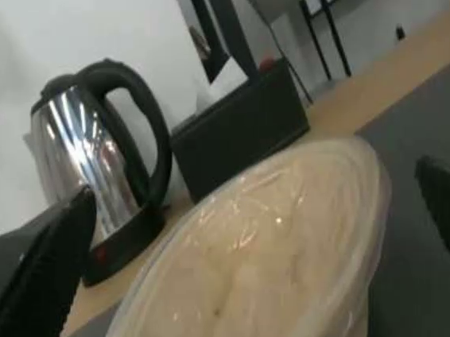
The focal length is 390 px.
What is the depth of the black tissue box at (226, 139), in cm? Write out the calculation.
Actual span ≈ 21.0 cm
Edge pixels: (180, 170), (297, 93)
Apparent span = sqrt((297 - 180)^2 + (170 - 93)^2) = 140 px
Distance = focal length * actual span / apparent span = 390 * 21.0 / 140 = 58.5 cm
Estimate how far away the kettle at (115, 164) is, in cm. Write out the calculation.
Actual span ≈ 19.7 cm
Edge pixels: (45, 192), (169, 143)
Apparent span = sqrt((169 - 45)^2 + (192 - 143)^2) = 133 px
Distance = focal length * actual span / apparent span = 390 * 19.7 / 133 = 57.8 cm
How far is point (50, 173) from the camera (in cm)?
58.3
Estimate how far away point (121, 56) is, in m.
0.70
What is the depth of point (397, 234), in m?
0.28
